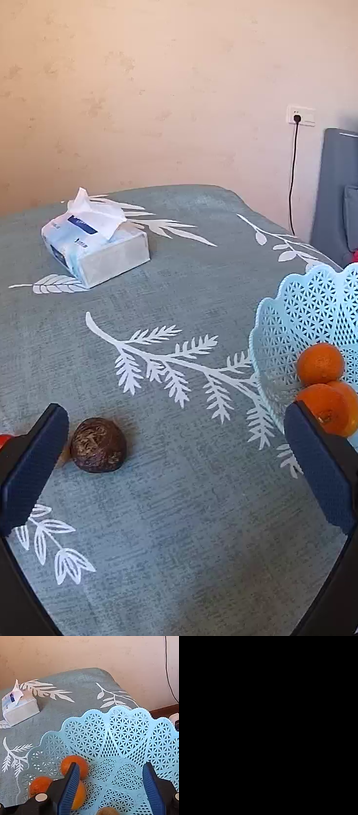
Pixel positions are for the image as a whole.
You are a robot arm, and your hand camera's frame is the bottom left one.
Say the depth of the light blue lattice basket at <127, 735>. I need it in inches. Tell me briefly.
Roughly 9.6 inches.
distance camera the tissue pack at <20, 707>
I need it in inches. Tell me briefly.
Somewhere near 15.0 inches.
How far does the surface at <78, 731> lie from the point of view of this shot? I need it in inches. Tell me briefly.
It's 10.4 inches away.
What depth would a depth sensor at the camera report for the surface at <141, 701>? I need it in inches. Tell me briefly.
About 55.3 inches from the camera.
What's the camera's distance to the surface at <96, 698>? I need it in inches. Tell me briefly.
That's 16.3 inches.
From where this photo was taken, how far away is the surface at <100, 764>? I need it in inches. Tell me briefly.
Looks like 9.4 inches.
